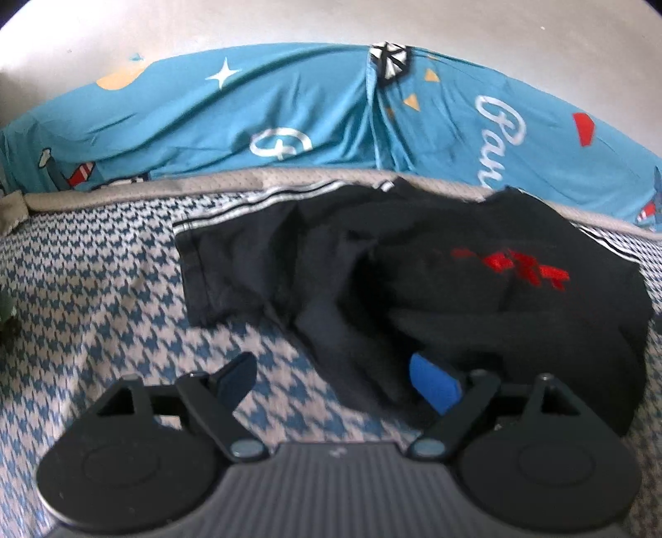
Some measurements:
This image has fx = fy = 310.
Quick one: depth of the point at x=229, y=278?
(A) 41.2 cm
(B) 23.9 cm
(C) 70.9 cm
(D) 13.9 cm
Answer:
(B) 23.9 cm
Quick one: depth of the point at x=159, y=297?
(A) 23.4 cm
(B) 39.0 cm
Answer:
(A) 23.4 cm
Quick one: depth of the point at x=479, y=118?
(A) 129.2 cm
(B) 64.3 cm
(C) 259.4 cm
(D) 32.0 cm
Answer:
(D) 32.0 cm
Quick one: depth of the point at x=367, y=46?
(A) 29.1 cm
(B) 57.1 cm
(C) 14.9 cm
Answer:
(A) 29.1 cm
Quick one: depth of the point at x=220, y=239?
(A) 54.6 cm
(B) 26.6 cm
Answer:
(B) 26.6 cm
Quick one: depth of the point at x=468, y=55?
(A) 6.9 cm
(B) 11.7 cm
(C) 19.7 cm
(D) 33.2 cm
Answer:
(D) 33.2 cm
